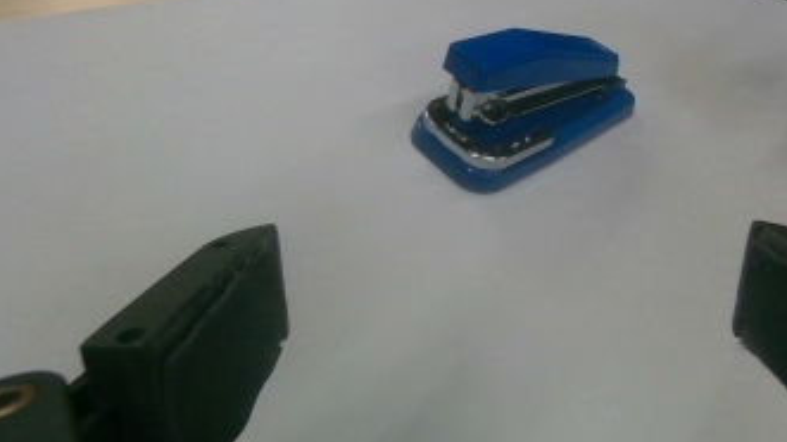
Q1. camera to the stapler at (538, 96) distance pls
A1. Depth: 25.4 cm.

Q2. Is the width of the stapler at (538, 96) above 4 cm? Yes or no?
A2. yes

